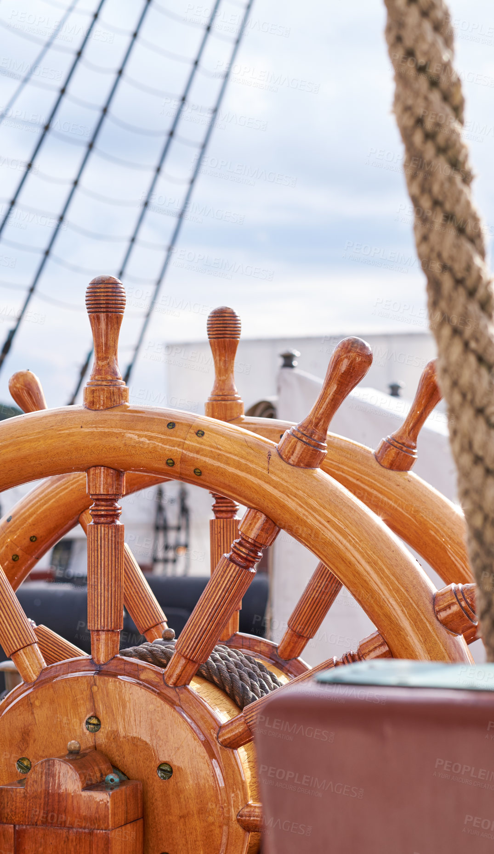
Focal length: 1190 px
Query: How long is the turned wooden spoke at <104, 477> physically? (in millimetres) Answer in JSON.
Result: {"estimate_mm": 600}
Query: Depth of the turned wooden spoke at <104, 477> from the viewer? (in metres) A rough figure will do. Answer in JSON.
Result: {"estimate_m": 1.85}
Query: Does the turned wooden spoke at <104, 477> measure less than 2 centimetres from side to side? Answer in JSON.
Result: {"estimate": false}
